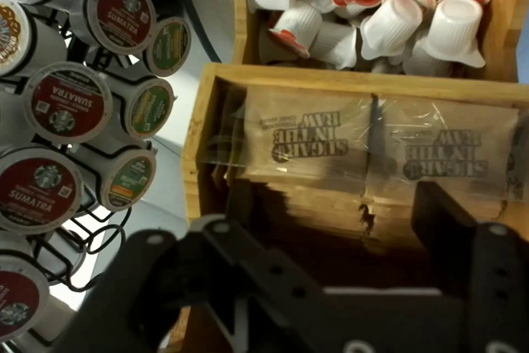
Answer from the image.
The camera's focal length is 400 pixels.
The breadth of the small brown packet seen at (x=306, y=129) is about 5.9cm.
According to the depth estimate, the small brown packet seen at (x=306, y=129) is 19.5cm from the camera.
